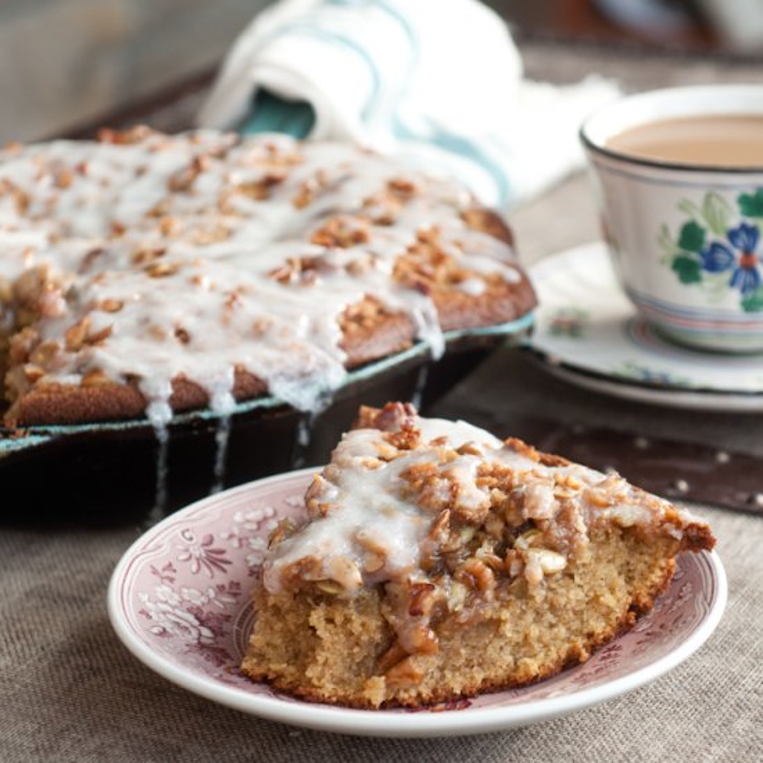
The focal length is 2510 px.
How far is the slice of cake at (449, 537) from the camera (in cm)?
52.9
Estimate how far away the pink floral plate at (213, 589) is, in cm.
54.2
